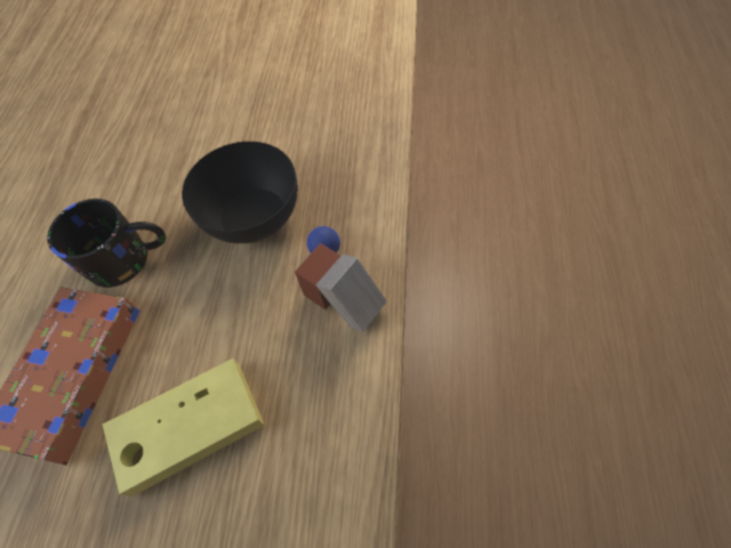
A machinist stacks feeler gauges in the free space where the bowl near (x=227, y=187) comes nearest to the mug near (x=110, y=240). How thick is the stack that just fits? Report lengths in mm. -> 36
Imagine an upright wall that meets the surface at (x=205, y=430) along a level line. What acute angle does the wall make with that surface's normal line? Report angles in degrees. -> 0
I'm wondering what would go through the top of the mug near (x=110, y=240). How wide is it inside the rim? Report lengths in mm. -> 75
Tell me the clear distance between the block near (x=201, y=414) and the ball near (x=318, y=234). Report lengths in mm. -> 148
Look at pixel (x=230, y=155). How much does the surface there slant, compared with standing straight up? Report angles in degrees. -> 9
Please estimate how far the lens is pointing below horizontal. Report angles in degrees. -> 60
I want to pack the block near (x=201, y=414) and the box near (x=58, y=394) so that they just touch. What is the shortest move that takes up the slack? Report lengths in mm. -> 32
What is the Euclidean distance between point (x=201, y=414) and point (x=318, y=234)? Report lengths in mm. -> 227
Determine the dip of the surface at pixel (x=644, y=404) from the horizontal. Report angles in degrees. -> 0
